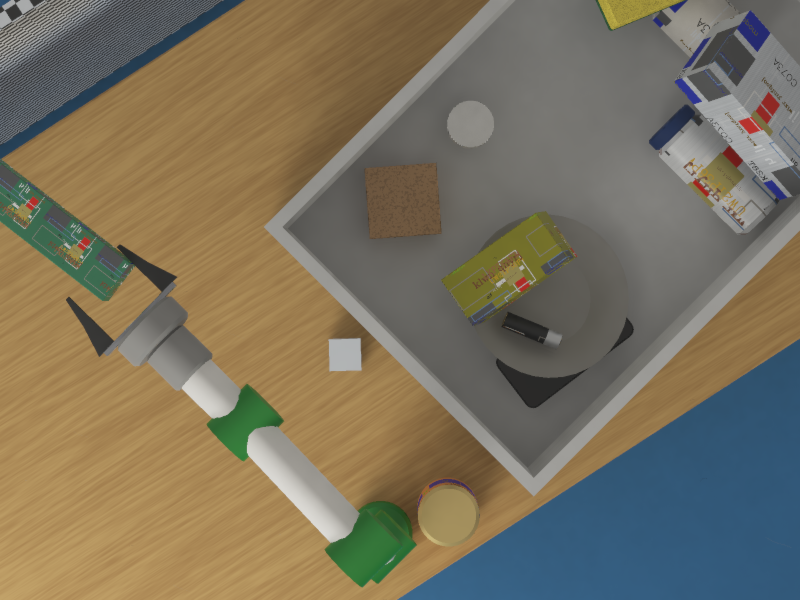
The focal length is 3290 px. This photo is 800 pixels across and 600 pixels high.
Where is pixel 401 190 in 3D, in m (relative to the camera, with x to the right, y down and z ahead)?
(0.002, -0.119, 3.578)

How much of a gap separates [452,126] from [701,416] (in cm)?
95.4

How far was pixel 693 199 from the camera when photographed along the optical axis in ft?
11.85

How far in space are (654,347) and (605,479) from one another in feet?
2.82

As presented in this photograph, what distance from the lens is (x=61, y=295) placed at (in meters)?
3.62

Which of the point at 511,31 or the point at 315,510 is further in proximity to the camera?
the point at 511,31

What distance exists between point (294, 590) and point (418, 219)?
432 mm

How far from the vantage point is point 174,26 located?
4.31 meters

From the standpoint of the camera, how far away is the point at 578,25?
11.843ft

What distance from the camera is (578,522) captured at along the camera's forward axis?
4.38m

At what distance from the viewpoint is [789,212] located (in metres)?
3.54

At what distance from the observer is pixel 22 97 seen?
4.01m

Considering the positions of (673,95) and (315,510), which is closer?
(315,510)

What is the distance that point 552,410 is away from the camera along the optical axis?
3615 millimetres

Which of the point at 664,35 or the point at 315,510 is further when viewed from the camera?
the point at 664,35

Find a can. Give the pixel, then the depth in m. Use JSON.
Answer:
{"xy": [448, 512], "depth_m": 3.498}

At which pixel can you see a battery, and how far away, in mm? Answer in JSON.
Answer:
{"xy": [532, 330], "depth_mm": 3562}

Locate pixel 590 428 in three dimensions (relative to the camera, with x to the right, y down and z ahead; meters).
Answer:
(0.200, 0.135, 3.449)

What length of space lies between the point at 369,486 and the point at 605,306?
32.7 centimetres
